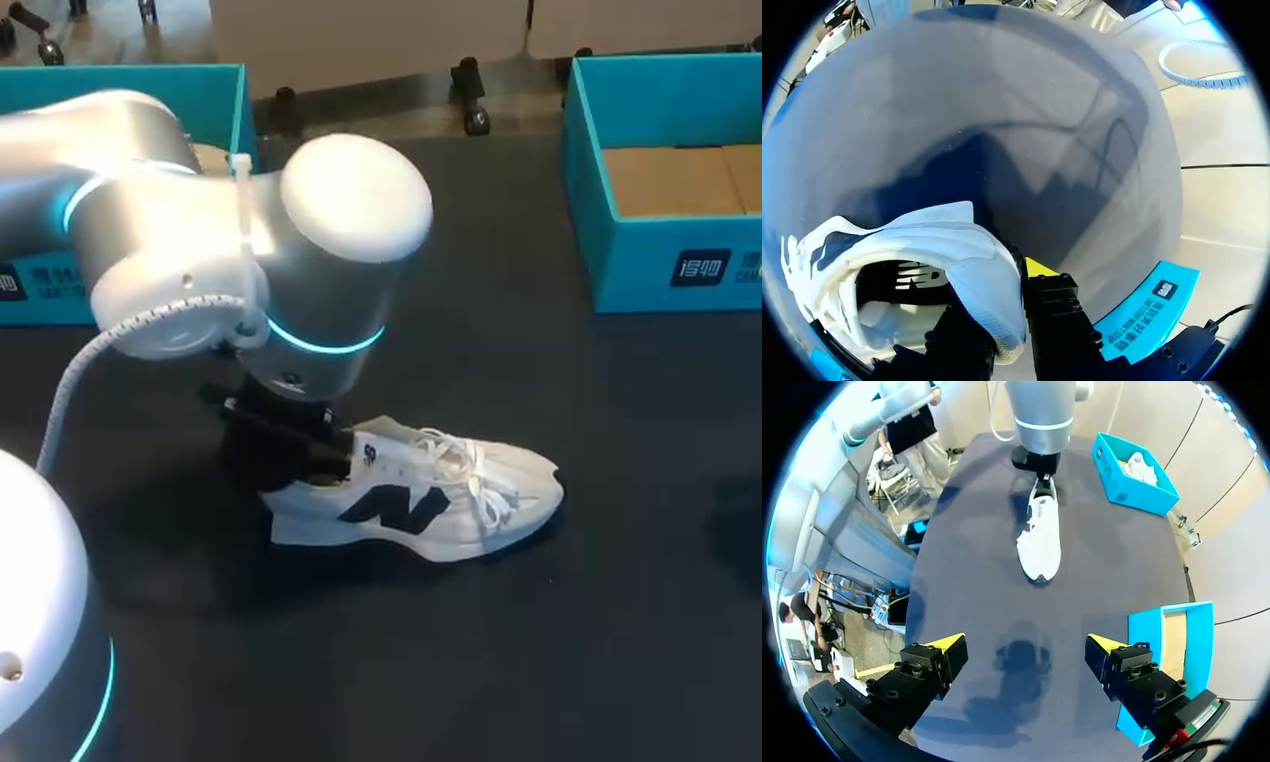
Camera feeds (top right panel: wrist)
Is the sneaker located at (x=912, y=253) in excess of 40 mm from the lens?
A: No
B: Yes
B

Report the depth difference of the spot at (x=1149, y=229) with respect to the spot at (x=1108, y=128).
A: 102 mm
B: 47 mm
B

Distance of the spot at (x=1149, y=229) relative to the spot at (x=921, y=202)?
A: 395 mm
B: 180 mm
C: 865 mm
A

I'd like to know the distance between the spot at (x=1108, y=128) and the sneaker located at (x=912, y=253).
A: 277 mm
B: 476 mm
A

